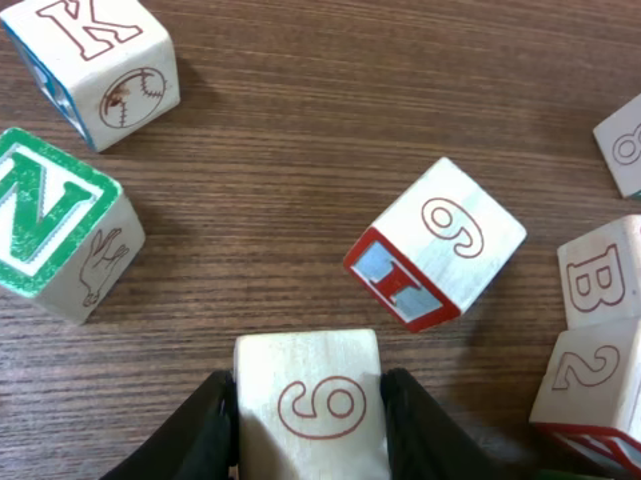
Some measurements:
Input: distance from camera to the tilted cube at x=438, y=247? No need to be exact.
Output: 10 centimeters
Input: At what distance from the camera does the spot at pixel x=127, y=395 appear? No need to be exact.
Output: 11 centimeters
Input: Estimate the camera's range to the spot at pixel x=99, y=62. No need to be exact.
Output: 10 centimeters
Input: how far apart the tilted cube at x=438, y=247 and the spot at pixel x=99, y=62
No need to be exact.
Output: 9 centimeters
